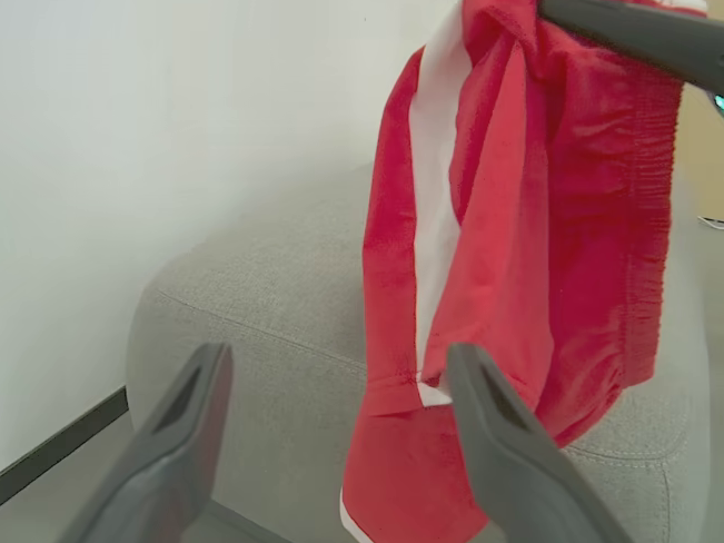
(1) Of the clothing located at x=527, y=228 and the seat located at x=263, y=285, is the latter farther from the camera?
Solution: Yes
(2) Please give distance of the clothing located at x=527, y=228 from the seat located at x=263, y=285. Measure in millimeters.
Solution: About 331 millimeters
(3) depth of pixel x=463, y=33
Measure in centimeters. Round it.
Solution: About 22 centimeters
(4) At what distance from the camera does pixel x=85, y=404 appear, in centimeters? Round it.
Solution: About 74 centimeters
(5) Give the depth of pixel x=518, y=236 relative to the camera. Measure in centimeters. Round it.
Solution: About 20 centimeters
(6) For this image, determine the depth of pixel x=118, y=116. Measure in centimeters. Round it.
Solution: About 66 centimeters
